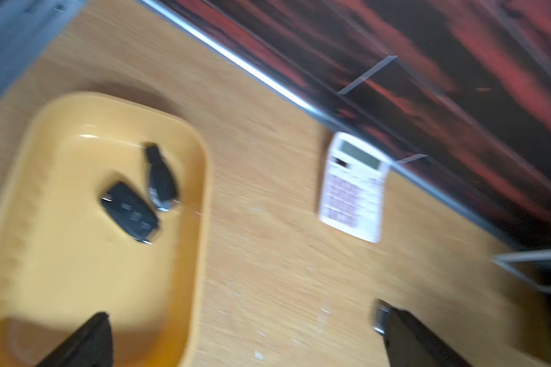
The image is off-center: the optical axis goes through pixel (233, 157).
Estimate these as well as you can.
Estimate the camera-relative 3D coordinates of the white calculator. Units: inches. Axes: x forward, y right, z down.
[19.4, 7.7, 0.2]
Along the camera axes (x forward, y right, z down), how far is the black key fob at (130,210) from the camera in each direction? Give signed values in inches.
[12.0, -4.9, 1.9]
